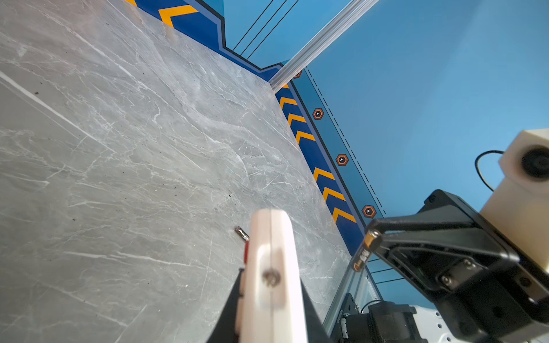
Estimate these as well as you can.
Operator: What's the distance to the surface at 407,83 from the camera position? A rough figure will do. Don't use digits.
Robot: twenty-five inches
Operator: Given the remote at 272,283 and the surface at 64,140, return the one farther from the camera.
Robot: the surface at 64,140
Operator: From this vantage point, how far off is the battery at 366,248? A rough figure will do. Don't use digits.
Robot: six inches
